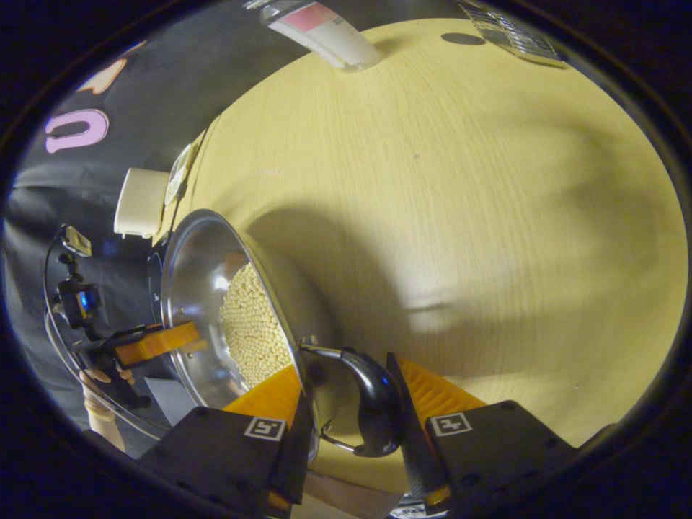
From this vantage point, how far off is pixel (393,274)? ~0.157 m.
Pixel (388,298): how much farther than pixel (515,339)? ~0.050 m.
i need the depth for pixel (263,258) ~0.129 m.
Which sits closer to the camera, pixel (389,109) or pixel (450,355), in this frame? Pixel (450,355).
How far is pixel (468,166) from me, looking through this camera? ~0.127 m.
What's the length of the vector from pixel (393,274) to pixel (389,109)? ~0.158 m.
